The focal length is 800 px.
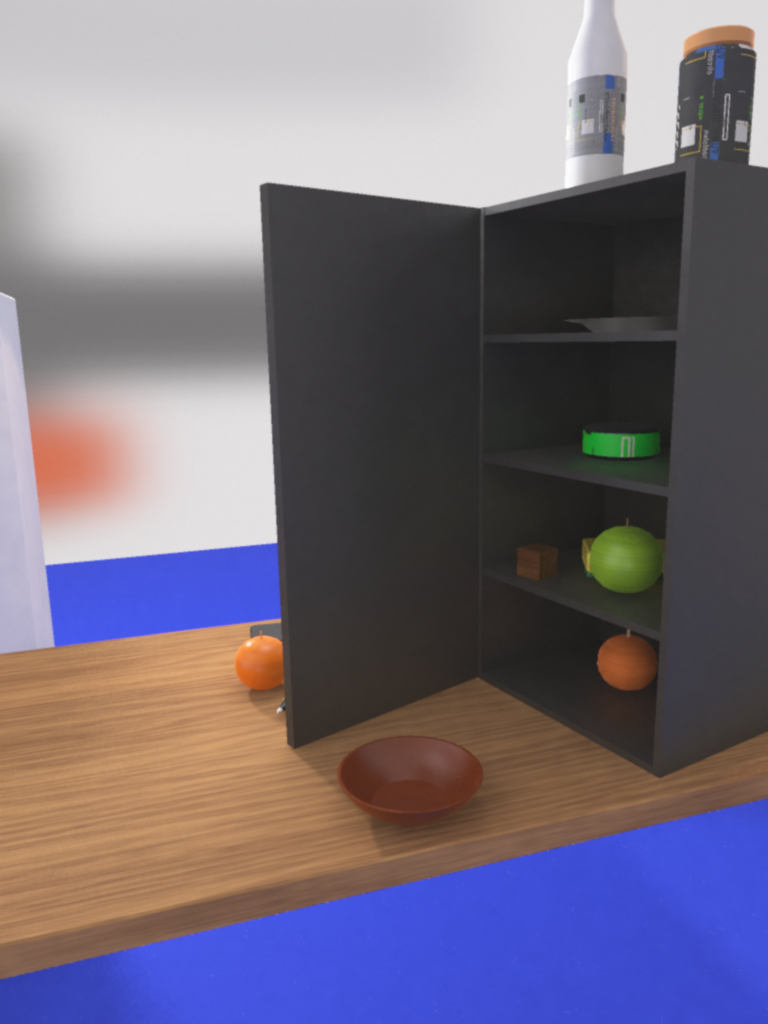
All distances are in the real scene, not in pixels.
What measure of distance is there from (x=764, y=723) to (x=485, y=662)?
325 millimetres

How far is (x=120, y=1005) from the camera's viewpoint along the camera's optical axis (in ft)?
5.53

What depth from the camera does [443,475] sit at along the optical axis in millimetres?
934

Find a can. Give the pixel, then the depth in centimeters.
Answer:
(621, 441), 88.8 centimeters

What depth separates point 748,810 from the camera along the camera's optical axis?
91.67 inches

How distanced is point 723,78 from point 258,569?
14.314ft

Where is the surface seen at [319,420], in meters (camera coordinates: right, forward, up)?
(-0.065, 0.812, 0.093)

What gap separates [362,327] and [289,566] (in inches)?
10.13

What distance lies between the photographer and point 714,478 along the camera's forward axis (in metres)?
0.75

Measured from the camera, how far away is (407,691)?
0.95 meters

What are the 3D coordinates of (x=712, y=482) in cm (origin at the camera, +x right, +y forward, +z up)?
(30.9, 75.4, 2.8)

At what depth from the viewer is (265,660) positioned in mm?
979

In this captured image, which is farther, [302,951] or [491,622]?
[302,951]

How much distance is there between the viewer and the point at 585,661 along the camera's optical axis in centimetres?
105.4

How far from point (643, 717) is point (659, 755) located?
11.4 centimetres

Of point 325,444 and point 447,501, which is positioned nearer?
point 325,444

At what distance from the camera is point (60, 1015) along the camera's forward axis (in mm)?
1665

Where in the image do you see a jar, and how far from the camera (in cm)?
(716, 95), 73.2 cm

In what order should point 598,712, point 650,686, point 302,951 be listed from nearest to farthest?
point 598,712 → point 650,686 → point 302,951
